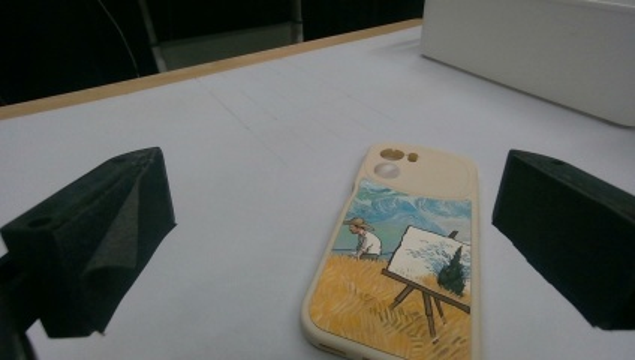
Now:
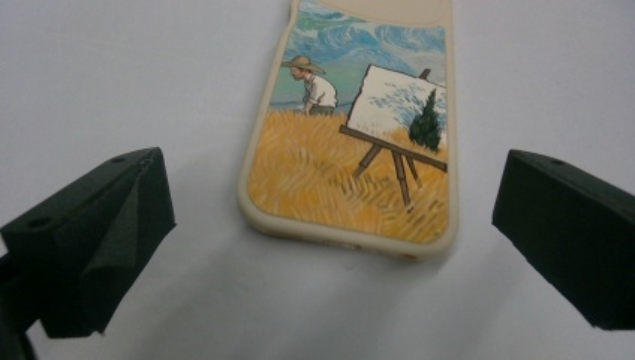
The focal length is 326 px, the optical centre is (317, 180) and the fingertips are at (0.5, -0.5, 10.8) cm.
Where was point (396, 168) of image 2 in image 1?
[424, 306]
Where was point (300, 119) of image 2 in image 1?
[352, 261]
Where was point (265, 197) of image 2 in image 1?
[321, 316]
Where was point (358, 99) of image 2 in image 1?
[397, 250]
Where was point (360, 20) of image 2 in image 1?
[403, 194]
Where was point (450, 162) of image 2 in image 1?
[472, 306]
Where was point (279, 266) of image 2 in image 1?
out of view
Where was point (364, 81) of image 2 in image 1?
[403, 237]
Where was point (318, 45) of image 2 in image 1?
[370, 210]
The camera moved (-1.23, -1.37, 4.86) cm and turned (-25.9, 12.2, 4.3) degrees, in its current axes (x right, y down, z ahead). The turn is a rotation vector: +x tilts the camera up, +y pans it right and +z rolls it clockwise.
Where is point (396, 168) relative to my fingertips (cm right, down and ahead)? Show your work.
Match in image 1: (424, 306)
Lens distortion: small
Without the rotation = (424, 306) rotated by (25.9, -12.2, -4.3) degrees = (349, 145)
Parallax in x = 349 − 396 = -47 px
Pixels from centre = 349 − 317 = 32 px
Depth = (focal length × move right − pixels from centre × move ahead) ÷ parallax = (326 × (-1.23) − 32 × 4.86) ÷ (-47) = (-400.98 − 155.52) ÷ (-47) = -556.5 ÷ (-47) = 11.8 cm
Right of the camera = (x − centre x) × depth ÷ focal length = (396 − 317) × 11.8 ÷ 326 = 2.9 cm
Down from the camera = (y − centre y) × depth ÷ focal length = (168 − 180) × 11.8 ÷ 326 = -0.4 cm
From the fingertips = (right, down, depth) − fingertips = (2.9, -0.4, 11.8) − (0.5, -0.5, 10.8) = (2.4, 0.1, 1.0) cm
Between the fingers? maybe
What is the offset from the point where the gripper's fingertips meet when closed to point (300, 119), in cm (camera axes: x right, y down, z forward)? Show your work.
Match in image 1: (352, 261)
Lens distortion: small
Without the rotation = (352, 261) rotated by (25.9, -12.2, -4.3) degrees = (281, 110)
Parallax in x = 281 − 300 = -19 px
Pixels from centre = 281 − 317 = -36 px
Depth = (focal length × move right − pixels from centre × move ahead) ÷ parallax = (326 × (-1.23) − (-36) × 4.86) ÷ (-19) = (-400.98 − (-174.96)) ÷ (-19) = -226.02 ÷ (-19) = 11.9 cm
Right of the camera = (x − centre x) × depth ÷ focal length = (300 − 317) × 11.9 ÷ 326 = -0.6 cm
Down from the camera = (y − centre y) × depth ÷ focal length = (119 − 180) × 11.9 ÷ 326 = -2.2 cm
From the fingertips = (right, down, depth) − fingertips = (-0.6, -2.2, 11.9) − (0.5, -0.5, 10.8) = (-1.1, -1.7, 1.1) cm
Between the fingers? no
